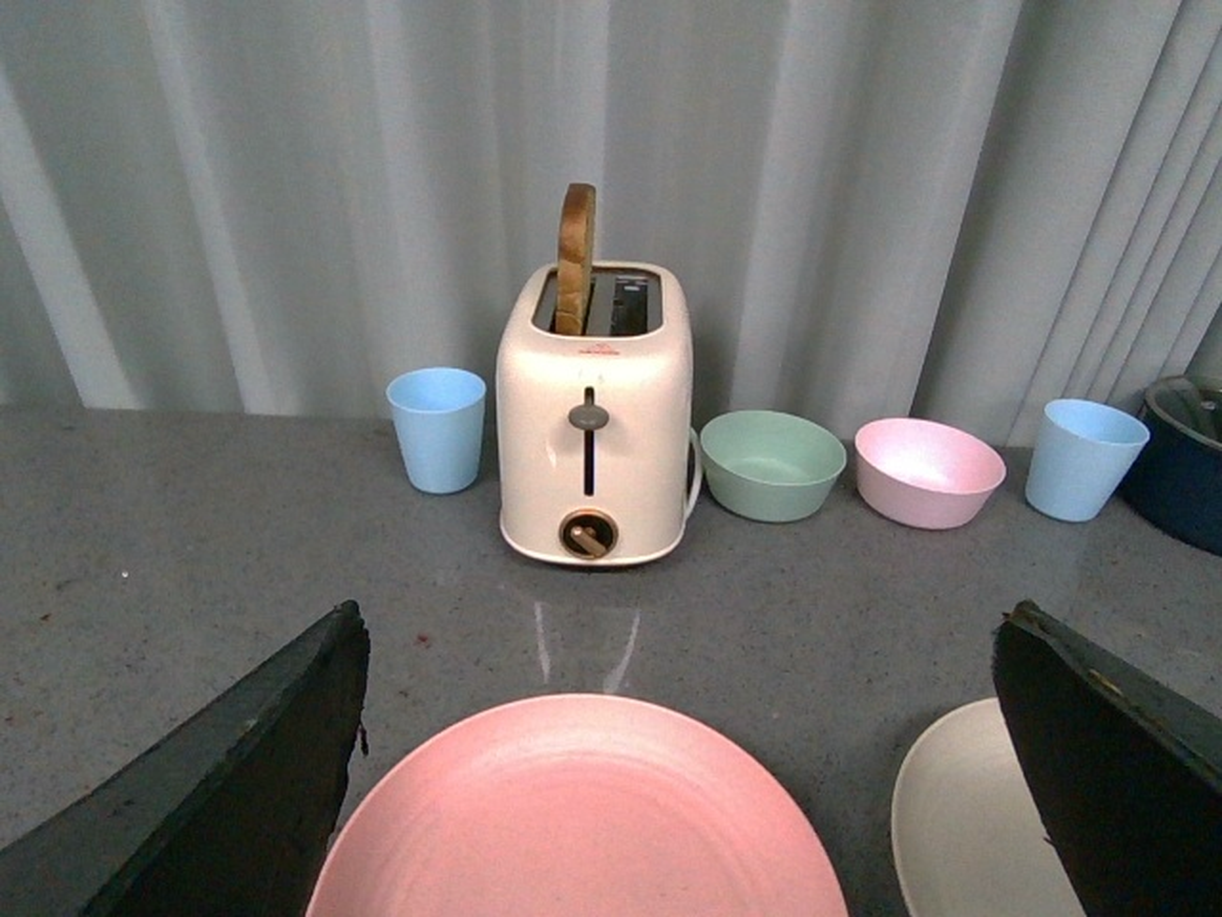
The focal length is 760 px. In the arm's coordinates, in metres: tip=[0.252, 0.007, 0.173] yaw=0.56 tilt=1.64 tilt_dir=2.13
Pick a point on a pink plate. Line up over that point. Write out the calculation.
Pink plate: at (575, 812)
Spot straight below the gripper: below the image
Error right in the image: about -0.018 m
Error up in the image: about 0.193 m
Image right, in the arm's axes = (cos(yaw), sin(yaw)) = (cos(0.56), sin(0.56)) = (0.847, 0.531)
Image up, in the arm's axes = (-sin(yaw), cos(yaw)) = (-0.531, 0.847)
Move = error right * image right + error up * image up = -0.018 * (0.847, 0.531) + 0.193 * (-0.531, 0.847) = (-0.118, 0.154) m
Goal = tip + move = (0.252, 0.007) + (-0.118, 0.154) = (0.134, 0.161) m
Length of the move = sqrt((-0.118)^2 + 0.154^2) = 0.194 m
Lined up to begin with (within 0.02 m)? 0.194 >= 0.02, so no
